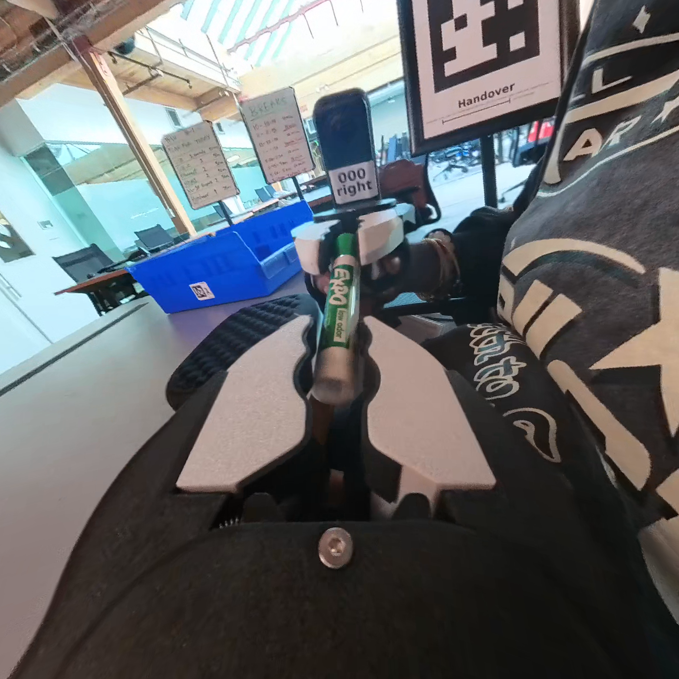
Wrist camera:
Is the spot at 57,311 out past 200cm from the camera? Yes.
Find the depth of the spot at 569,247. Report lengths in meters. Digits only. 0.130
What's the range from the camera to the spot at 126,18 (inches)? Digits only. 131.1
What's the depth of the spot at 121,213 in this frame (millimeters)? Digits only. 4982
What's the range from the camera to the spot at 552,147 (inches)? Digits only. 7.9
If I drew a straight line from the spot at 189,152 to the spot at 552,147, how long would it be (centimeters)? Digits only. 163.7
